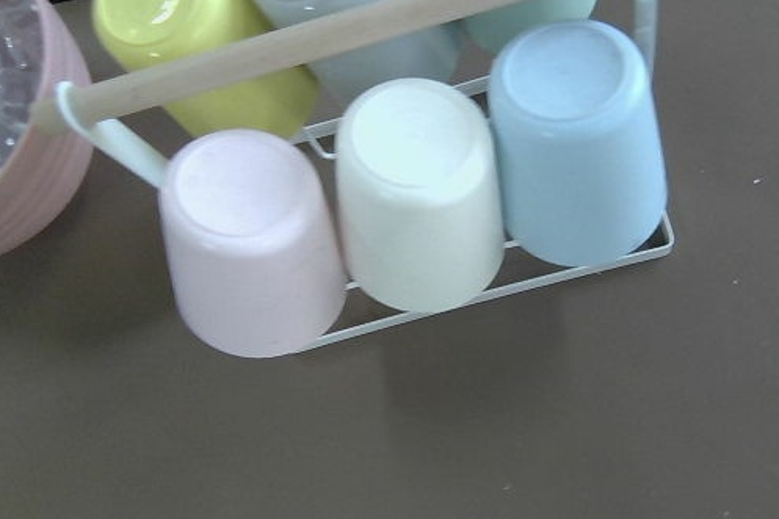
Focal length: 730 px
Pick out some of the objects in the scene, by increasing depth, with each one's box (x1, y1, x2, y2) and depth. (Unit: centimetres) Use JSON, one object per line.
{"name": "white cup", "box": [158, 130, 346, 357], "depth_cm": 26.7}
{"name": "white cup", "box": [335, 78, 503, 312], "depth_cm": 26.7}
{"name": "blue cup", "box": [489, 20, 668, 267], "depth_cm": 27.0}

